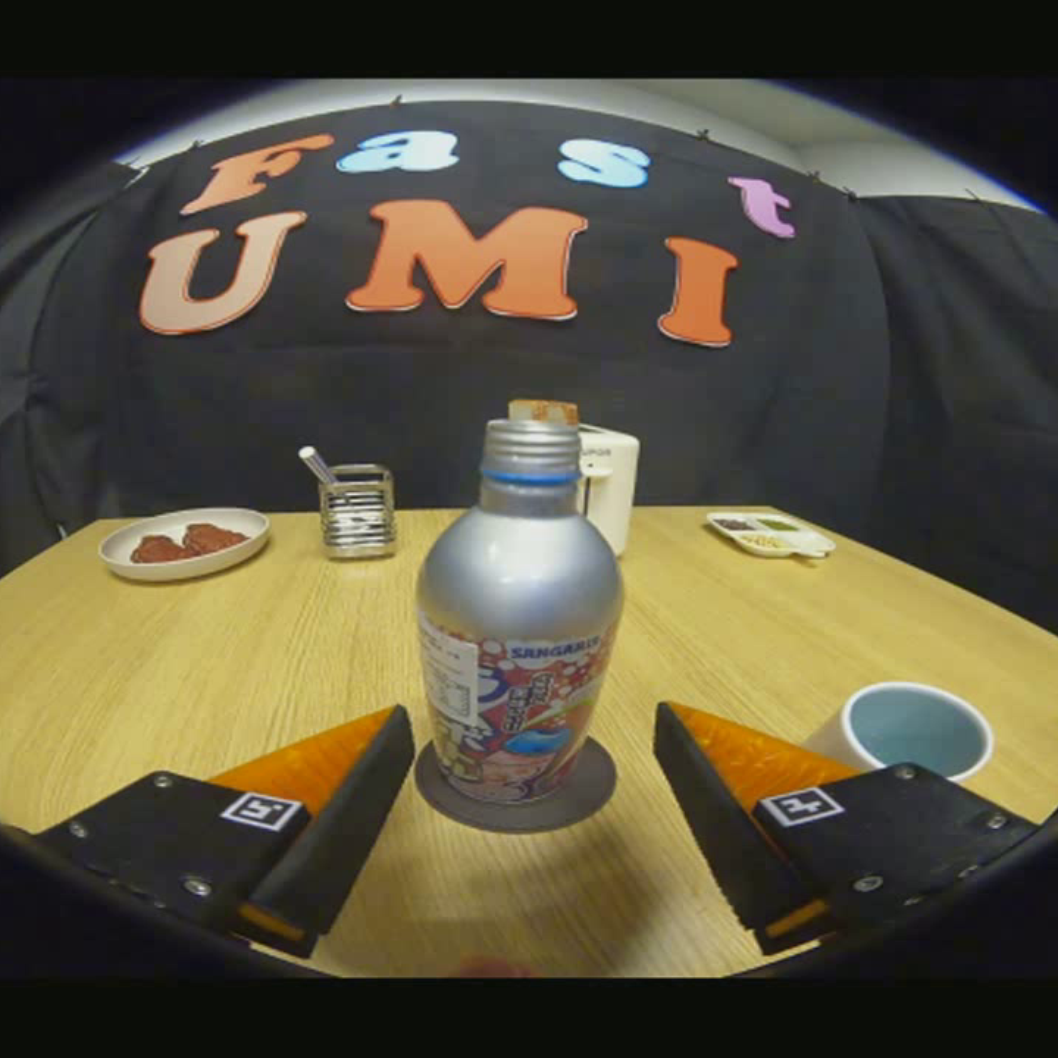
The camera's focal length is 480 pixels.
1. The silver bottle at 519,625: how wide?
7.1 centimetres
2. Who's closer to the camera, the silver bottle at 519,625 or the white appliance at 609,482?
The silver bottle
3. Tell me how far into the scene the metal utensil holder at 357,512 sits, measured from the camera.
52.5 centimetres
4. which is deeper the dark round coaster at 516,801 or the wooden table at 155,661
The wooden table
